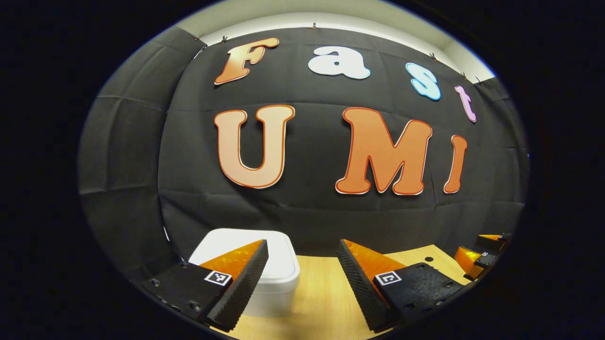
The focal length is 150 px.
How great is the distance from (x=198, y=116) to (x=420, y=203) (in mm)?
990

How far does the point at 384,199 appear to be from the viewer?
0.459m

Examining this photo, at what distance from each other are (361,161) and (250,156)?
359 millimetres

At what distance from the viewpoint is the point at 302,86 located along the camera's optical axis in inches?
16.72

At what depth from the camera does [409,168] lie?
425 mm

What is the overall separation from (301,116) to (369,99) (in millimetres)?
239

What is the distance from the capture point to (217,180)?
0.516m

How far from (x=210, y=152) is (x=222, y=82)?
13.48 inches

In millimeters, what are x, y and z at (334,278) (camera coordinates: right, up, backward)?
(134, -491, -467)

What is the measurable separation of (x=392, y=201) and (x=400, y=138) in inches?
9.76

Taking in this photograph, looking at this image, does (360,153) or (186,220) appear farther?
(186,220)

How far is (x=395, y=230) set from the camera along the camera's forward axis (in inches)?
19.21

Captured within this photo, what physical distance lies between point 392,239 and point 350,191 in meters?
0.348

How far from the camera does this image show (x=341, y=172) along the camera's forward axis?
450mm

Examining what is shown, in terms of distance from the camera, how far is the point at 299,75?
425mm

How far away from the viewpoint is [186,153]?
0.487 metres

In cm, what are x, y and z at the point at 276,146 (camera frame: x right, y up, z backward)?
(-7.8, 9.2, -45.2)

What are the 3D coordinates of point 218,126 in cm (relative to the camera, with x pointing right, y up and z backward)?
(-30.9, 19.3, -47.1)

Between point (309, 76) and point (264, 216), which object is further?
point (264, 216)

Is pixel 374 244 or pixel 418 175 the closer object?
pixel 418 175

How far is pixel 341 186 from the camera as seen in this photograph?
1.489ft
